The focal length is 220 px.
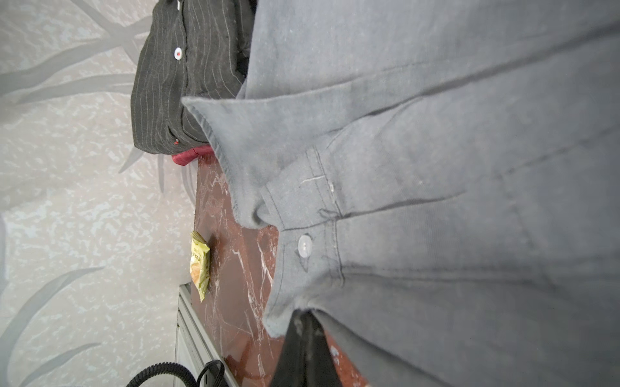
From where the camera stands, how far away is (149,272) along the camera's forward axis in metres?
0.43

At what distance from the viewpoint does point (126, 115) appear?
396 millimetres

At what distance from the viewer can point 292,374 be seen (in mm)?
61

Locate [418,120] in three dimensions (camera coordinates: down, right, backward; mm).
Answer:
(-28, 46, -87)

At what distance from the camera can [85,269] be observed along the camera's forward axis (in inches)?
14.58

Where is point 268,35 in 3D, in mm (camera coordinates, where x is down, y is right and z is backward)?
(-105, -24, -154)

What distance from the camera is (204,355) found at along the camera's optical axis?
313 millimetres

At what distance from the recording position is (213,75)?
173 mm

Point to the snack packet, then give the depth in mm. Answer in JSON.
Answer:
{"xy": [199, 264], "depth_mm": 311}

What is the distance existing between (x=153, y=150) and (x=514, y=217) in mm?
364

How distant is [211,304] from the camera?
30.2cm

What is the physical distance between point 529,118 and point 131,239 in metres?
0.53

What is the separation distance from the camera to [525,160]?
2.62 inches

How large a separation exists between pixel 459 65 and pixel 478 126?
2.3 cm

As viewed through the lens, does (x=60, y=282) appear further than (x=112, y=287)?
No

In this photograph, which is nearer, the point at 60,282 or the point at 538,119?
the point at 538,119

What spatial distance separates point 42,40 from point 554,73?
57.0 cm

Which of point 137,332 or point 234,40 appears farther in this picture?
point 137,332
